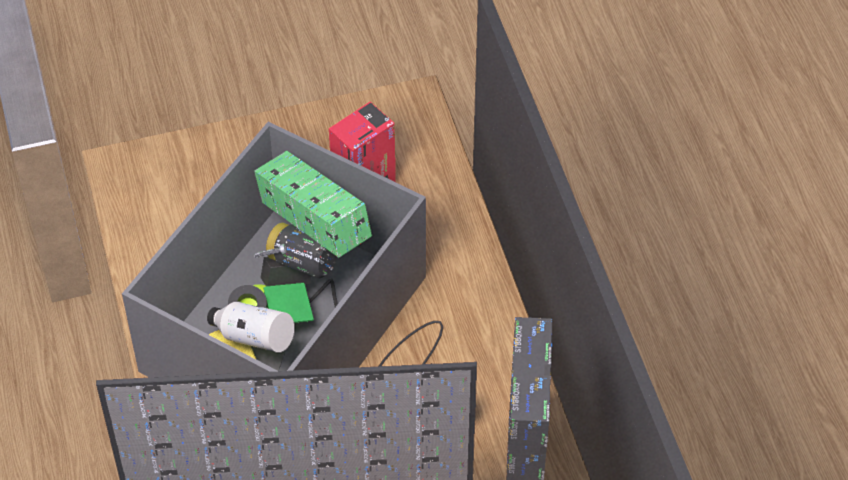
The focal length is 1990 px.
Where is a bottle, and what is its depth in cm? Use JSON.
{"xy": [253, 325], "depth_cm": 307.3}
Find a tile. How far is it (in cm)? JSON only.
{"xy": [289, 301], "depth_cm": 320.7}
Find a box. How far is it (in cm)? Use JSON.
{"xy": [529, 399], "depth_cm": 285.9}
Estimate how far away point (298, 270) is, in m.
3.175
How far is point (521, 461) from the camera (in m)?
2.932
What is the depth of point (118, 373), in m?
4.296
